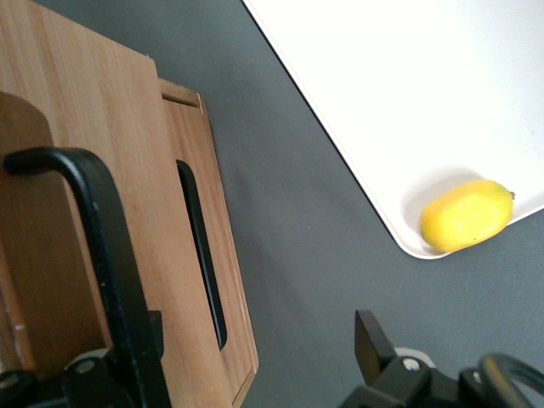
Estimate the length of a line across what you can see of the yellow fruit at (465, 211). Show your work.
Actual span ≈ 5.1 cm
Opposite edges: (455, 188), (479, 241)
Span in the image = sqrt((479 - 455)^2 + (241 - 188)^2) = 58 px
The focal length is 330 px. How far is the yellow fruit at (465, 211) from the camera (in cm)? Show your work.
Distance = focal length * actual span / span in the image = 330 * 5.1 / 58 = 29.0 cm
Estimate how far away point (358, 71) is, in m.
0.327
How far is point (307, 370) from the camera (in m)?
0.399
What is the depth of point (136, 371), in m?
0.101
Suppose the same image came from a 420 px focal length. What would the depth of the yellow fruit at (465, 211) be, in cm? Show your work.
Distance = focal length * actual span / span in the image = 420 * 5.1 / 58 = 36.9 cm
